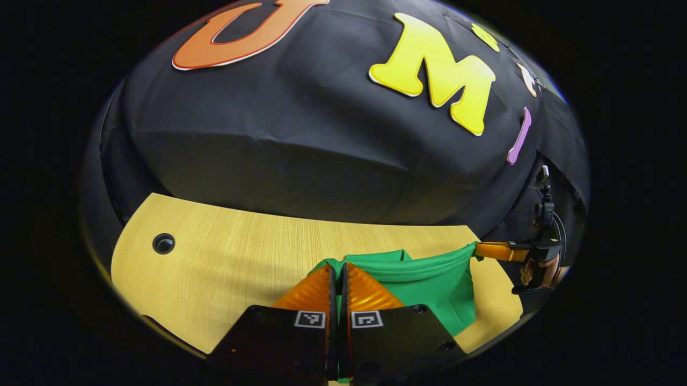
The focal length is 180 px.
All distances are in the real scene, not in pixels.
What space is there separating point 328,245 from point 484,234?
33.17 inches

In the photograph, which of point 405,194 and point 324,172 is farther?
point 405,194

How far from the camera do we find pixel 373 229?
409mm

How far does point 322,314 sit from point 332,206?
0.300 metres

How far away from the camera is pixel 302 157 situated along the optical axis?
0.277 meters

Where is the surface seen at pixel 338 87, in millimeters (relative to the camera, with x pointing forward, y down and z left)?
(223, -195, 6)

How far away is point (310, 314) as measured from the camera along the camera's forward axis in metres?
0.062

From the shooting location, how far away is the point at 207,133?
0.205 meters

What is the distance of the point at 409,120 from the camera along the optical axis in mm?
274

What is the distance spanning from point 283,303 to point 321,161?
253 mm

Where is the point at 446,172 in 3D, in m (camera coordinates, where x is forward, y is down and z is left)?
(0.363, -0.064, -0.256)

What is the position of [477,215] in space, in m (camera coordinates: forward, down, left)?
(0.559, 0.093, -0.571)

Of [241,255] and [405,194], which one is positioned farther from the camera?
[405,194]

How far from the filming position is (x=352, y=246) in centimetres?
33.8

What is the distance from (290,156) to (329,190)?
4.20 inches

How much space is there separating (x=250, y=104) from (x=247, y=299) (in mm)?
329

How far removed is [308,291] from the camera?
0.093m

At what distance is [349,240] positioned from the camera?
0.351 metres

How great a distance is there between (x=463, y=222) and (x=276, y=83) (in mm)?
775

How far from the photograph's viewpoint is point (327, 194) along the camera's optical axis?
1.104 feet

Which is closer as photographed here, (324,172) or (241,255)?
(241,255)
